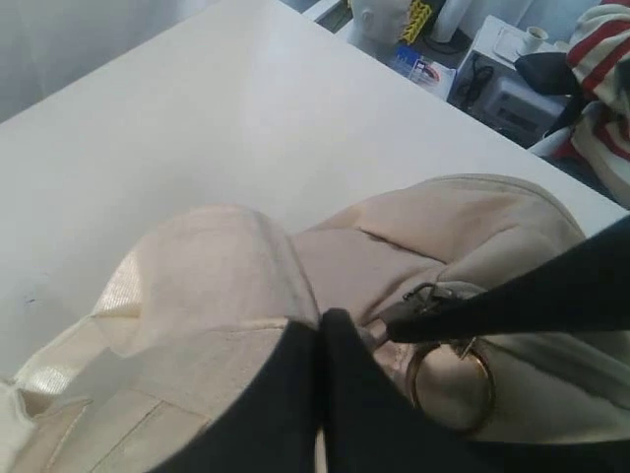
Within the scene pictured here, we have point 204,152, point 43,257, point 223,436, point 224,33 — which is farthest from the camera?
point 224,33

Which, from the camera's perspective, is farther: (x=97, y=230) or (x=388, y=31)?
(x=388, y=31)

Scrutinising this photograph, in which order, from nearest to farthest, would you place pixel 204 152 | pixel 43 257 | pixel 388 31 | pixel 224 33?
pixel 43 257, pixel 204 152, pixel 224 33, pixel 388 31

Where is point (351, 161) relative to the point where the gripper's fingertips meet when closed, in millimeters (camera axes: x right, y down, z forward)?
(37, -85, 363)

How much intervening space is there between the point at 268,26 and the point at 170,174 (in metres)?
0.285

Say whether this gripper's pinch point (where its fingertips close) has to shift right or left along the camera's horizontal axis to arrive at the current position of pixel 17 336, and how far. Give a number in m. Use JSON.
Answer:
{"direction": "left", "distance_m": 0.186}

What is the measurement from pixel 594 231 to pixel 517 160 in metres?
0.108

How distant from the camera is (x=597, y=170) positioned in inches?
33.19

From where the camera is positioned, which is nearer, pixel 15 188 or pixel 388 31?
pixel 15 188

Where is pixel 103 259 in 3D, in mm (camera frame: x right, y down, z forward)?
(-151, 33, 352)

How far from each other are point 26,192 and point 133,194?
0.250 feet

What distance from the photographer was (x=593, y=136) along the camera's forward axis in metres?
0.830

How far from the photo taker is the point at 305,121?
0.506 meters

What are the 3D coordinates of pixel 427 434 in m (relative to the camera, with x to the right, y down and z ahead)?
(0.016, 0.030, 0.067)

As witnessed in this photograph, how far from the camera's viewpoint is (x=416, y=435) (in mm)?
67

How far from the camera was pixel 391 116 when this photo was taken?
1.790 ft

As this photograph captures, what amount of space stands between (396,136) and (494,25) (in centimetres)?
155.3

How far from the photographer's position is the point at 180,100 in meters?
0.481

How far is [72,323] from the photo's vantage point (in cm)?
31.8

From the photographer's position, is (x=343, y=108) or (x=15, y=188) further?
(x=343, y=108)

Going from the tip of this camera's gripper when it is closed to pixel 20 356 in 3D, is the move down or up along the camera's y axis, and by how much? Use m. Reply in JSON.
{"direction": "down", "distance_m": 0.054}

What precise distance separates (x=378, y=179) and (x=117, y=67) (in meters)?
0.285

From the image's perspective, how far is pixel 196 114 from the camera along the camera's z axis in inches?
18.63

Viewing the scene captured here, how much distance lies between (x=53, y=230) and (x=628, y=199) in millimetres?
835

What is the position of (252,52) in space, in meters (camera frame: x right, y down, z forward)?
(-0.071, -0.187, 0.564)

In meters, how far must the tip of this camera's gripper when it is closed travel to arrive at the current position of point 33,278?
0.286

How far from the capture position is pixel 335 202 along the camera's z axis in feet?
1.446
